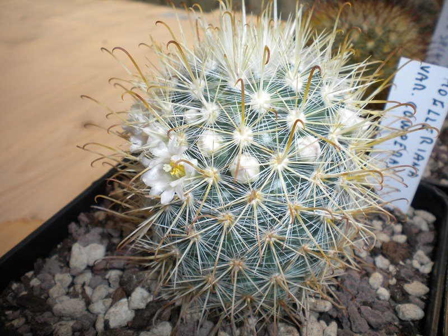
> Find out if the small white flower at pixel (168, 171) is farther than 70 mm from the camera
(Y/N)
Y
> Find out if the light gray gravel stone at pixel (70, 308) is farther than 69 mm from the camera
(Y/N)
Y
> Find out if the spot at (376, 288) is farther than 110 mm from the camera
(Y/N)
Y
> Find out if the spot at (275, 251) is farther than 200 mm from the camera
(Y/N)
N
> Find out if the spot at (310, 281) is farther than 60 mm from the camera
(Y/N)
Y
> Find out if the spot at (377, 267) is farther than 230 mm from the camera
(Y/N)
N
